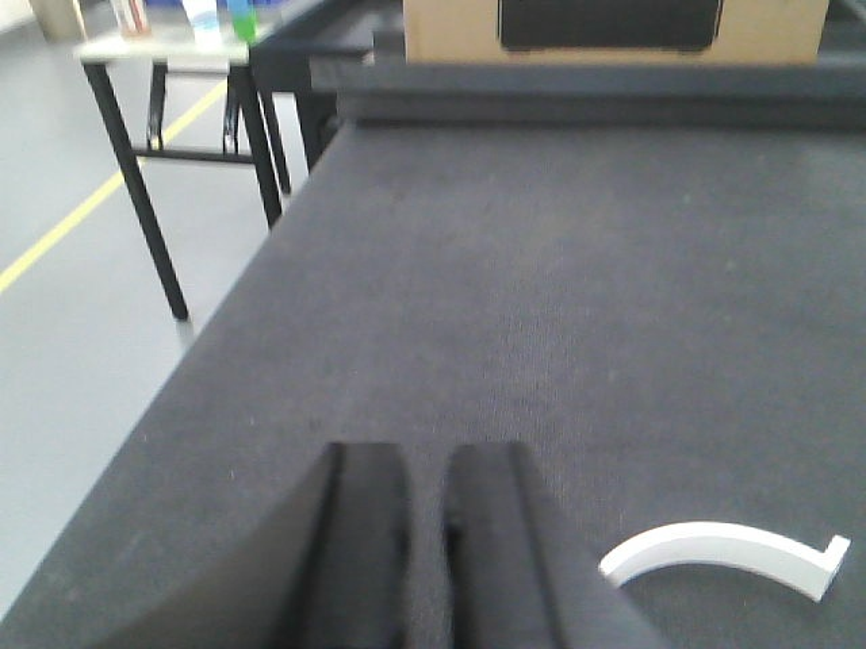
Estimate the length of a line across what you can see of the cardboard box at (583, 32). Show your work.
Actual size ≈ 47.3 cm
Endpoints: (406, 32), (820, 32)
Apparent size = 820 - 406 = 414 px
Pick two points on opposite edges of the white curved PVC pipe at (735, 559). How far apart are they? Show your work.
Actual size ≈ 11.2 cm
Endpoints: (612, 550), (840, 567)
Apparent size = sqrt((840 - 612)^2 + (567 - 550)^2) = 229 px
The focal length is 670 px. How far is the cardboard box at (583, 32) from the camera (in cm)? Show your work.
Distance = focal length * actual size / apparent size = 670 * 47.3 / 414 = 76.5 cm
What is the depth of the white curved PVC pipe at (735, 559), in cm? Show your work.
Distance = focal length * actual size / apparent size = 670 * 11.2 / 229 = 32.8 cm
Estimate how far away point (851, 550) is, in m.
0.36
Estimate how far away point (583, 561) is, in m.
0.08
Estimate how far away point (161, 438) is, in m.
0.46
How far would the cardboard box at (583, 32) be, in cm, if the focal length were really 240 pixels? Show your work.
Distance = focal length * actual size / apparent size = 240 * 47.3 / 414 = 27.4 cm
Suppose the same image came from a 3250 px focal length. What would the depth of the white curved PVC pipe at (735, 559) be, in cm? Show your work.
Distance = focal length * actual size / apparent size = 3250 * 11.2 / 229 = 159.0 cm
